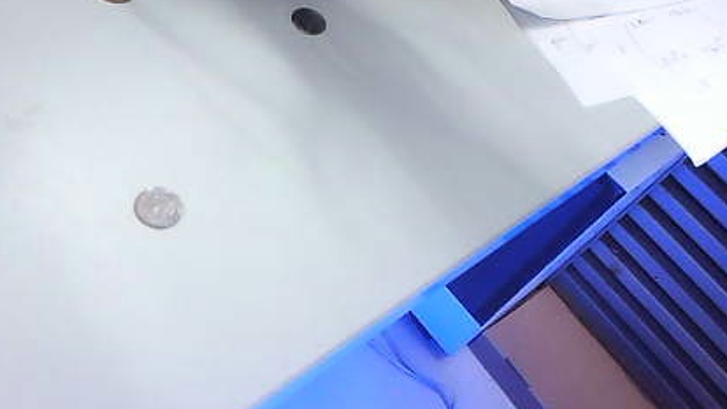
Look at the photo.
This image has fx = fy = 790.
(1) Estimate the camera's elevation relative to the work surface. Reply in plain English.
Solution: It's 10.6 inches up.
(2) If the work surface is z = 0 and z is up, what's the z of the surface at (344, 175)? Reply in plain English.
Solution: Its height is 0.0 inches.
